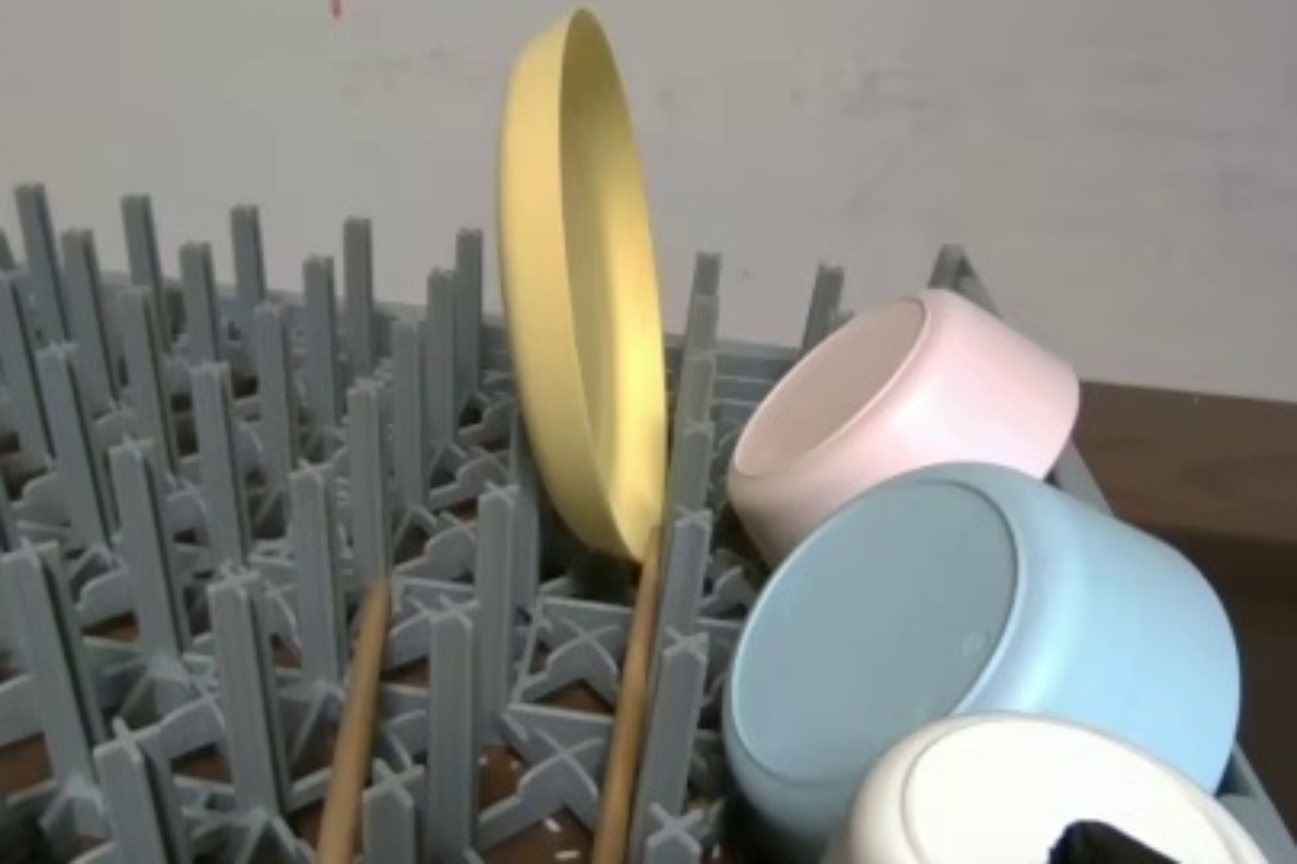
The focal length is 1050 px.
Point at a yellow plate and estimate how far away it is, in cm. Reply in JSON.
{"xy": [601, 223], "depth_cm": 40.1}
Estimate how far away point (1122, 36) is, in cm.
50.4
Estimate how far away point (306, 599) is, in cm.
30.8
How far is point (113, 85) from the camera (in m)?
0.572
